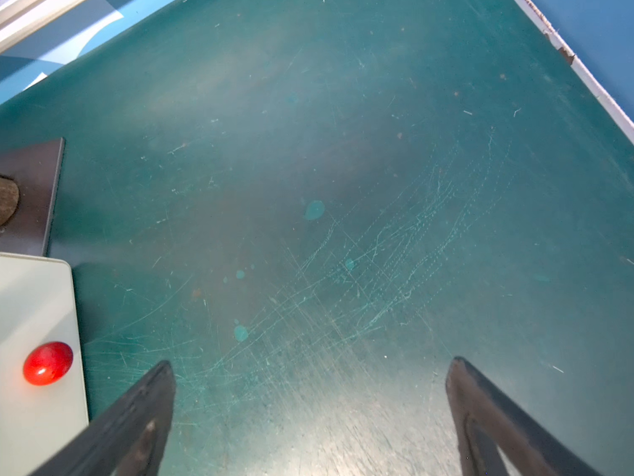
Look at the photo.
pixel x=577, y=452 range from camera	194 millimetres
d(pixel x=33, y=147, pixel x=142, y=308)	273 millimetres
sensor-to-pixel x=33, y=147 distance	343 millimetres
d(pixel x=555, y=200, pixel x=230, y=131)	294 millimetres
